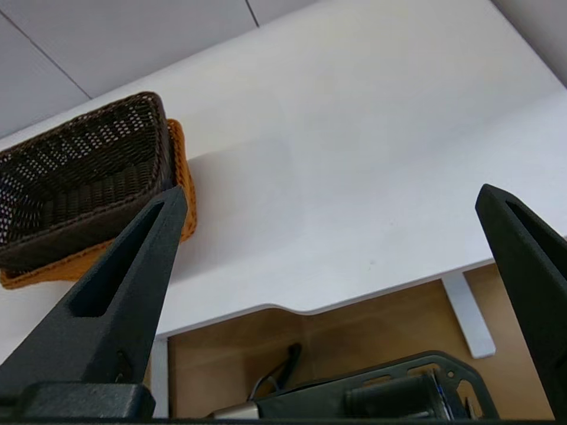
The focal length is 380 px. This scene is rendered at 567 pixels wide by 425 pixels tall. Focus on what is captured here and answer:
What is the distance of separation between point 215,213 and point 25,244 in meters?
0.252

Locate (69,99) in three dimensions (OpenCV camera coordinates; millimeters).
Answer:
(-494, -262, 895)

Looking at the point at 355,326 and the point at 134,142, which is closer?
the point at 134,142

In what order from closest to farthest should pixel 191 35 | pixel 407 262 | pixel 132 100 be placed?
pixel 407 262 → pixel 132 100 → pixel 191 35

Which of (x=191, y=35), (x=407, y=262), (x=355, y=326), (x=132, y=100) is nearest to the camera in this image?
(x=407, y=262)

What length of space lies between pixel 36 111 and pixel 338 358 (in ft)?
3.288

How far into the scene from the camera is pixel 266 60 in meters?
0.760

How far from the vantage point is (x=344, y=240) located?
499 millimetres

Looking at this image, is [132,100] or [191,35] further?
[191,35]

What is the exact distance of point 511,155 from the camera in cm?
47.9

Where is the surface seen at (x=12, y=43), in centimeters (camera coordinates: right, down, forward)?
(-53.9, -33.6, 77.2)

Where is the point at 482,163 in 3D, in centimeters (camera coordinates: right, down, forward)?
(26.0, -6.4, 48.8)

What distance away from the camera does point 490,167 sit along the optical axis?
48.1 centimetres

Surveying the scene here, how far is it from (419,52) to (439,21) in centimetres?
8.0

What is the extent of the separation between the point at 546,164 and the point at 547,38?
224 mm

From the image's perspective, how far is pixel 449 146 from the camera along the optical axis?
1.699 ft

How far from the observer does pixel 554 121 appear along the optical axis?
483mm

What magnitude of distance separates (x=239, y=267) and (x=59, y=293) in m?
0.324

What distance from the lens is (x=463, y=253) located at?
437 millimetres

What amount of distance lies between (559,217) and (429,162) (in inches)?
6.53

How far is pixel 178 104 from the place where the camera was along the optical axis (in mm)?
782

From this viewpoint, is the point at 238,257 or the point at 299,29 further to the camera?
the point at 299,29

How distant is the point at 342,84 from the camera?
25.67 inches
